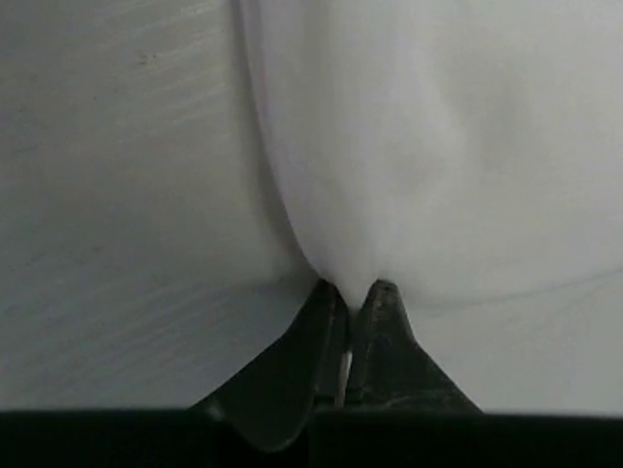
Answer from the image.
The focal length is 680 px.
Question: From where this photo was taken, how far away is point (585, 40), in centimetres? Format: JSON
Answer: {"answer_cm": 15.1}

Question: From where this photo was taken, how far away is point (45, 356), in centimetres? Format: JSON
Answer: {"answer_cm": 12.7}

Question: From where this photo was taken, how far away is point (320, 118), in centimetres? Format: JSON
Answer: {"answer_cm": 12.7}

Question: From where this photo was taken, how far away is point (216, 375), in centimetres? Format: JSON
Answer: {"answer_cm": 14.6}

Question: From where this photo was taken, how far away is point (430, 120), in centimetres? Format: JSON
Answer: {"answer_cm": 14.0}

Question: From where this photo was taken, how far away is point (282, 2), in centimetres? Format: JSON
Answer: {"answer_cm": 11.5}

